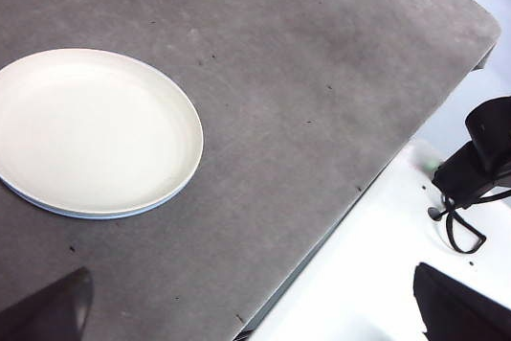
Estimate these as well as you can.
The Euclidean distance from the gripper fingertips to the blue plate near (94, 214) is 11.6 inches.
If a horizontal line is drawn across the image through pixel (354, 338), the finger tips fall above it.
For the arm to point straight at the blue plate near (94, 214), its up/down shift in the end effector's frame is 3.8 inches down.
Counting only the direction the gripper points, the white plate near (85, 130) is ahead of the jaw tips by 12.6 inches.
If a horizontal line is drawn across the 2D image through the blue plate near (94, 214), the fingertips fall below it.
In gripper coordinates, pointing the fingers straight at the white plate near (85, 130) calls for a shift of 6.8 inches to the left and 1.7 inches down.
